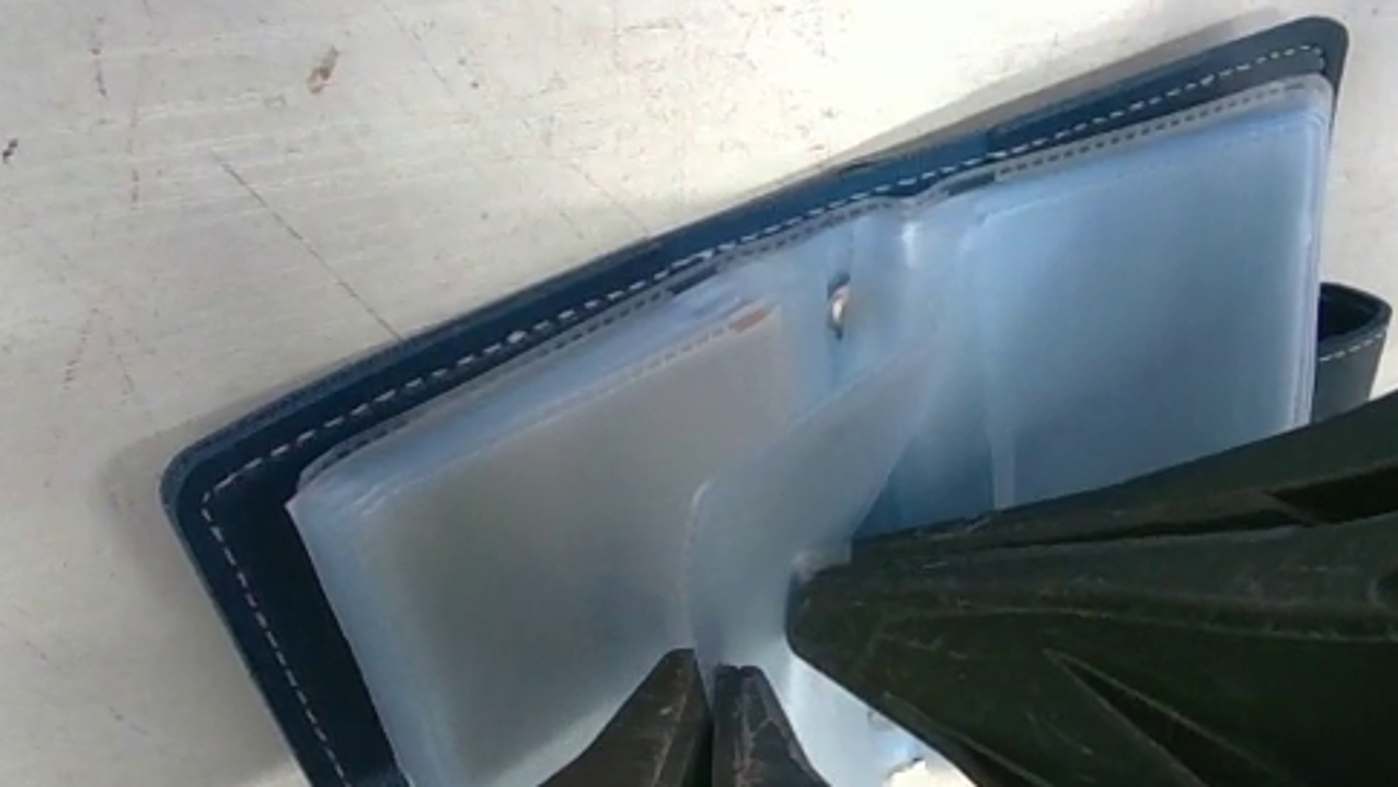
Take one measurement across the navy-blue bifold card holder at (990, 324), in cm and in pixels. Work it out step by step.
Physical span ≈ 14.8 cm
Edge pixels: (275, 711), (1315, 307)
Span in the image = √((1315 − 275)² + (711 − 307)²) = 1116 px
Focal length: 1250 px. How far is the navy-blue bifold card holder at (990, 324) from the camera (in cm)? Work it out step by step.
Distance from the camera = focal length × physical span / span in the image = 1250 × 14.8 / 1116 = 16.6 cm
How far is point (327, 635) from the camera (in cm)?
13.5
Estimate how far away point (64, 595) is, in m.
0.122
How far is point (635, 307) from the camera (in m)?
0.138
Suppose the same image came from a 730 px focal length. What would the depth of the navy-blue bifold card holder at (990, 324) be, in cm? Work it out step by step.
Distance from the camera = focal length × physical span / span in the image = 730 × 14.8 / 1116 = 9.7 cm
